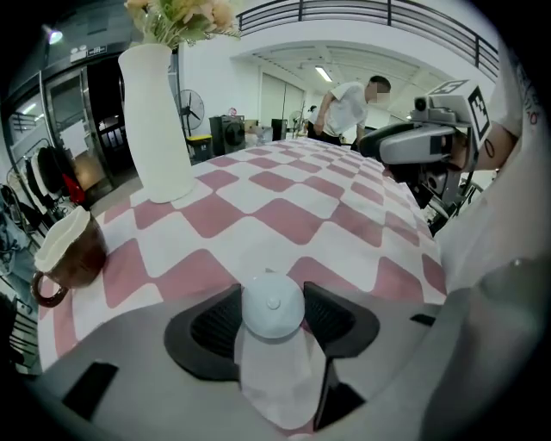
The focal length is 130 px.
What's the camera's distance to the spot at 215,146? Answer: About 95.0 inches
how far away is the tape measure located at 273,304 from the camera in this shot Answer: About 3.4 inches
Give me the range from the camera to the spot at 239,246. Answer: About 5.5 inches
